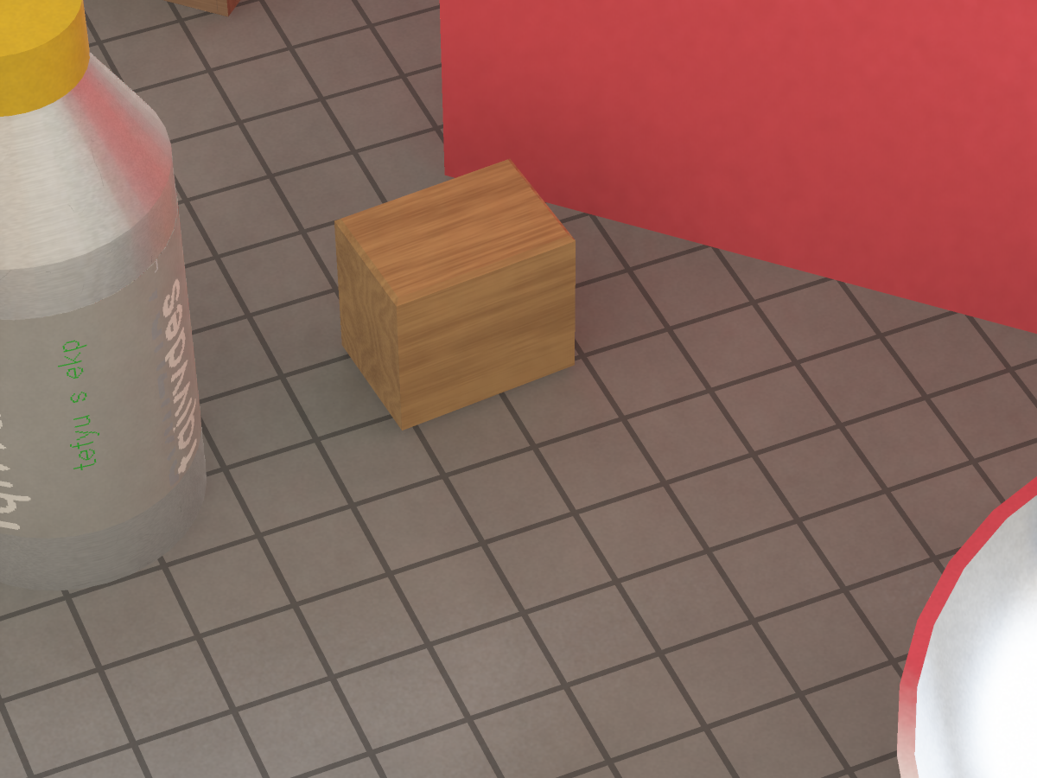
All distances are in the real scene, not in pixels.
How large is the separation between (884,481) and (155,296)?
0.498ft

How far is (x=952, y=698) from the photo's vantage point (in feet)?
1.845

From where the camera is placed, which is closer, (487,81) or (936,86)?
(936,86)

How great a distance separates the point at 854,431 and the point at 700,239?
62 millimetres

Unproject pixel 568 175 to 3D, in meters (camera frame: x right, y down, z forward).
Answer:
(0.011, -0.045, 0.688)

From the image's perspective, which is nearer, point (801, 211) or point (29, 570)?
point (29, 570)

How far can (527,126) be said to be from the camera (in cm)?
68.3

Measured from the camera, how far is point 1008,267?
658 millimetres

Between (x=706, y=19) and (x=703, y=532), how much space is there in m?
0.102

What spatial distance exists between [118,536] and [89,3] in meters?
0.177

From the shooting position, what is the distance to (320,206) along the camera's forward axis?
696 mm

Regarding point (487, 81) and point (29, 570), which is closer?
point (29, 570)

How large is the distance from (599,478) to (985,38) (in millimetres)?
113

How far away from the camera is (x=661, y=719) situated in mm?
597

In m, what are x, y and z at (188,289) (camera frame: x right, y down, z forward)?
(-0.069, -0.021, 0.678)

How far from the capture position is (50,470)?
23.47 inches

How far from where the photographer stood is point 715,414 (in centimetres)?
65.2

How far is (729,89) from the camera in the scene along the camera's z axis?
0.655 m

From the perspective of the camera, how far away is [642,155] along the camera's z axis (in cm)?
67.6

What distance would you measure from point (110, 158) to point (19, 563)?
0.302 feet

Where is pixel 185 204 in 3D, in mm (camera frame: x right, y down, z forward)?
(-71, -40, 697)
